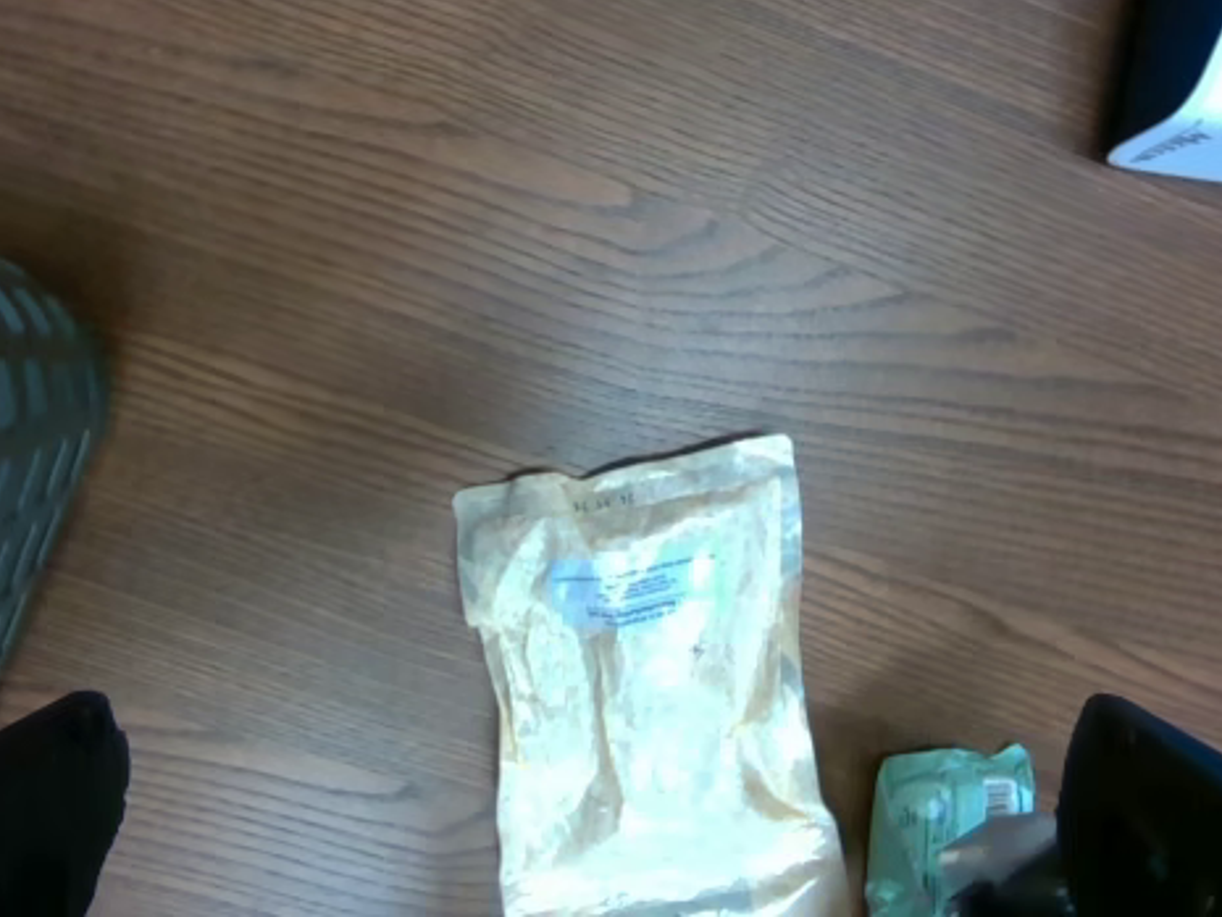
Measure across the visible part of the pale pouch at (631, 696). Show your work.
Actual size ≈ 13.5 cm
Edge pixels: (501, 713), (801, 676)
Apparent size = √((801 − 501)² + (713 − 676)²) = 302 px
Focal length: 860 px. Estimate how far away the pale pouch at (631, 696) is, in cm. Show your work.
Depth = focal length × actual size / apparent size = 860 × 13.5 / 302 = 38.4 cm
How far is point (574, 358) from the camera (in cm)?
37.3
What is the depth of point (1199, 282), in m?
0.39
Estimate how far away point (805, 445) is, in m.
0.39
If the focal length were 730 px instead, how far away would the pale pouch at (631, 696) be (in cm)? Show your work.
Depth = focal length × actual size / apparent size = 730 × 13.5 / 302 = 32.6 cm
